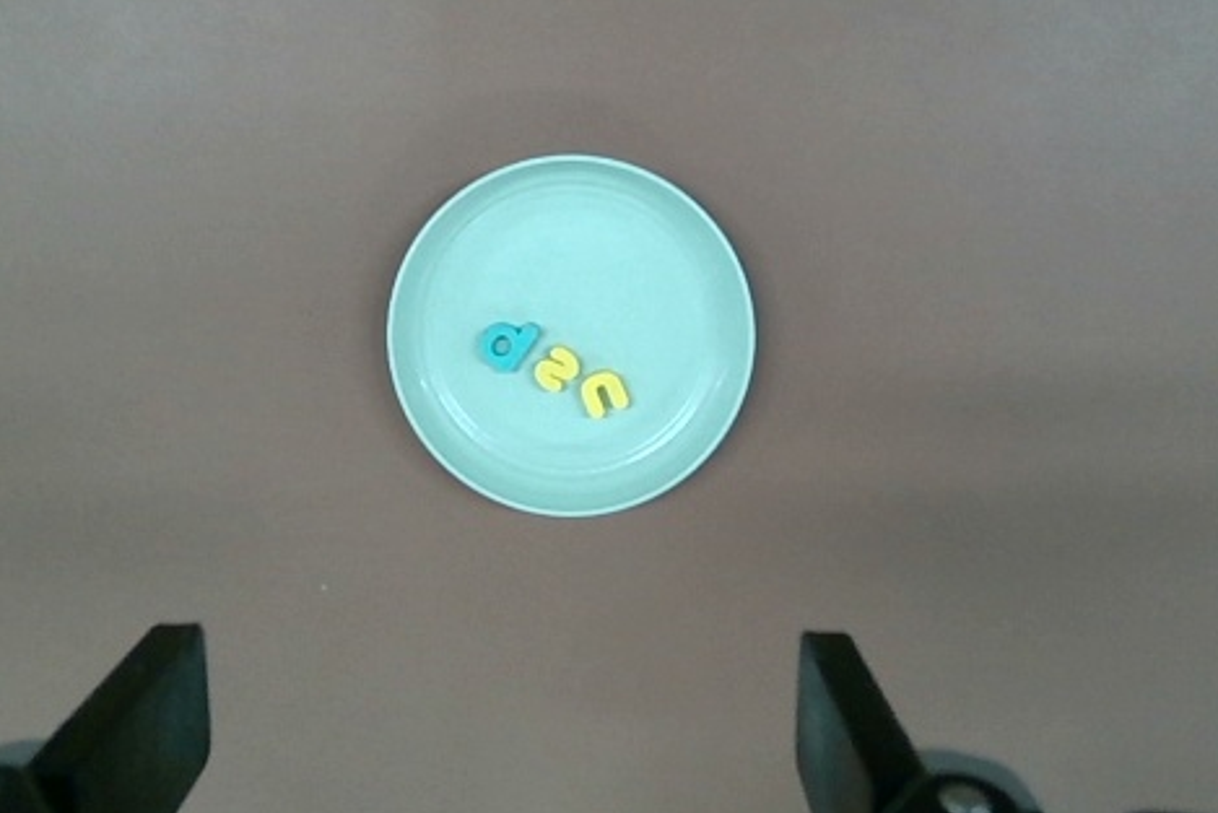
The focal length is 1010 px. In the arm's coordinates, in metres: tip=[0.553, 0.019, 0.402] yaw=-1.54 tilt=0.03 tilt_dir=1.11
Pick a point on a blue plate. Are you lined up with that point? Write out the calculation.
Blue plate: pixel (590, 250)
Spot straight below the gripper: (569, 320)
Offset right in the picture ≈ 0.012 m
Offset up in the picture ≈ 0.040 m
Picture right, in the arm's axes = (cos(yaw), sin(yaw)) = (cos(-1.54), sin(-1.54)) = (0.031, -1.000)
Picture up, in the arm's axes = (-sin(yaw), cos(yaw)) = (1.000, 0.031)
Move = offset right × picture right + offset up × picture up = 0.012 × (0.031, -1.000) + 0.040 × (1.000, 0.031) = (0.040, -0.011) m
New position = tip + move = (0.553, 0.019) + (0.040, -0.011) = (0.593, 0.008) m
Length of the move = √(0.040² + (-0.011)²) = 0.041 m
Lined up (within 0.02 m)? 0.041 ≥ 0.02, so no
